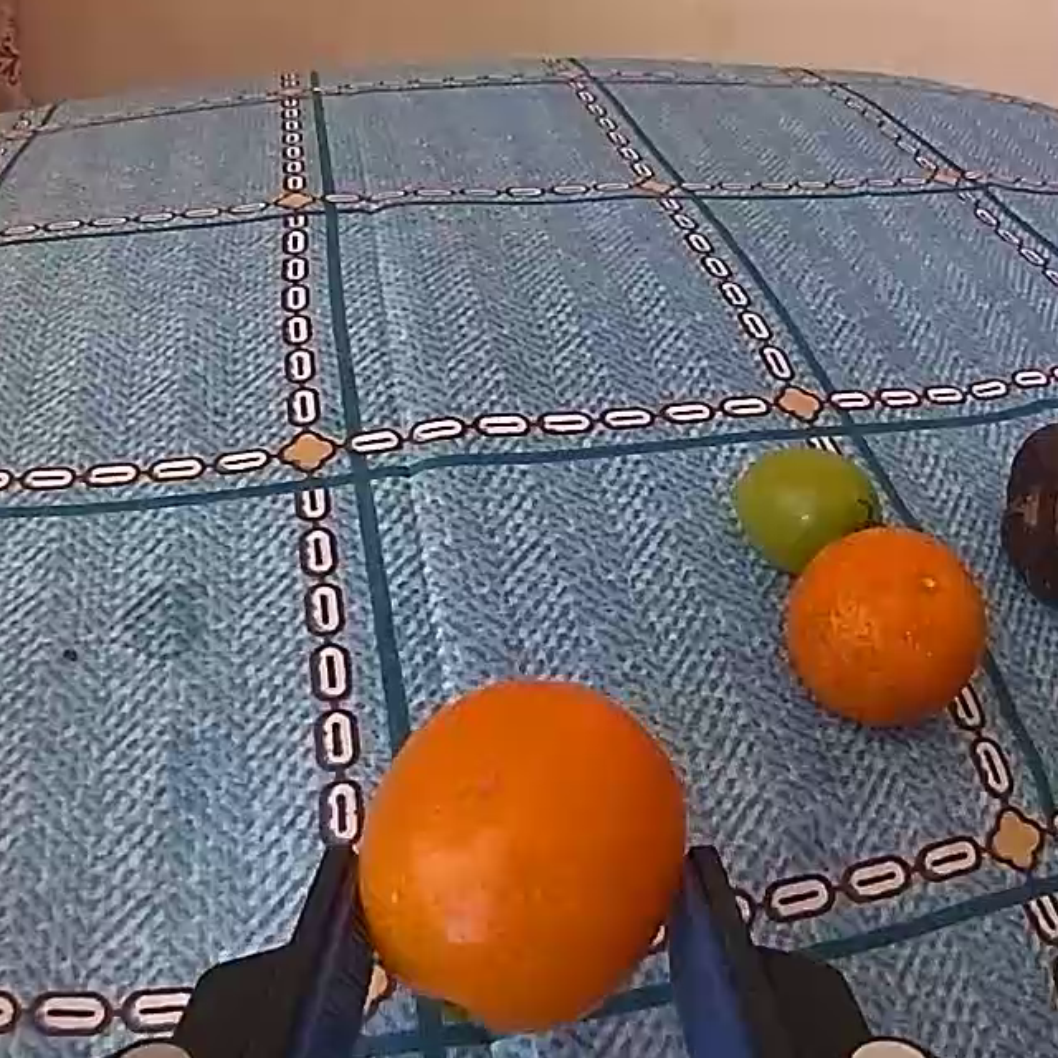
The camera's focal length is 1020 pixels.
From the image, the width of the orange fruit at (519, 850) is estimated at 3.3 cm.
